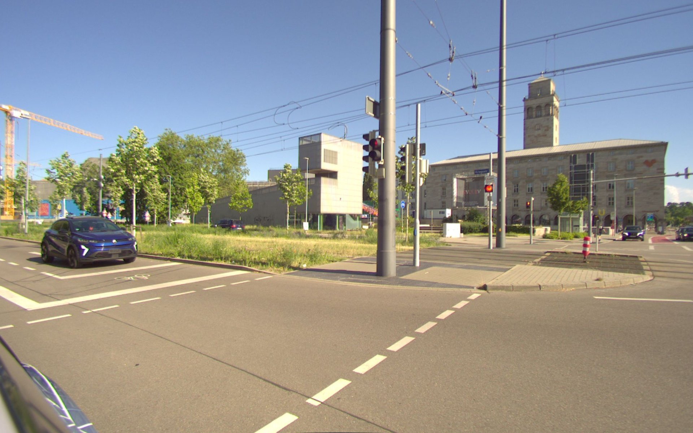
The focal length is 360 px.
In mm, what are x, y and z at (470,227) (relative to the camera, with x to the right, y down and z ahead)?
(17105, 1507, 47773)

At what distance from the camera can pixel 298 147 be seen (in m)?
52.8

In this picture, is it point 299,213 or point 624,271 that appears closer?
point 624,271

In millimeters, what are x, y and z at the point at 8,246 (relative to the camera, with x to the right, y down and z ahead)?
(-19538, 1762, 21178)

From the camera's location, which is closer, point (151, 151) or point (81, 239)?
point (81, 239)

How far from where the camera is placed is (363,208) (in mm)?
60910

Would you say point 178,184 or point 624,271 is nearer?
point 624,271

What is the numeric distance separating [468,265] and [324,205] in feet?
133

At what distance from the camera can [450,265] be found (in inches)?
402

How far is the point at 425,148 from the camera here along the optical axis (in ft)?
33.3

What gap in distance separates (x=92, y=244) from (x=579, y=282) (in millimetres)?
12858

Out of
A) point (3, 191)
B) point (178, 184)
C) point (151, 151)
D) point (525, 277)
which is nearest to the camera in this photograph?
point (525, 277)

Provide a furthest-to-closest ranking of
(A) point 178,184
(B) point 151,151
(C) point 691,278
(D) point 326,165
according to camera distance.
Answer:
(A) point 178,184, (D) point 326,165, (B) point 151,151, (C) point 691,278

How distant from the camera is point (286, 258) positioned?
11.8 meters

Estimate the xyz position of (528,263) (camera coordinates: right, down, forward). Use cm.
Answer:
(573, 144, 1100)

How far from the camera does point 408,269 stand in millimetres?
9556

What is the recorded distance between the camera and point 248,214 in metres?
60.7

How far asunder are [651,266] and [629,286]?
5139 mm

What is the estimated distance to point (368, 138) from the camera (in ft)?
29.5

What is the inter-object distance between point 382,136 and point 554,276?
4811mm

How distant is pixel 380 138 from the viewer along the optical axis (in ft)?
27.0

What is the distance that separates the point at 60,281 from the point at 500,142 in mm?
19343

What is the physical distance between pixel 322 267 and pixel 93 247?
7016mm
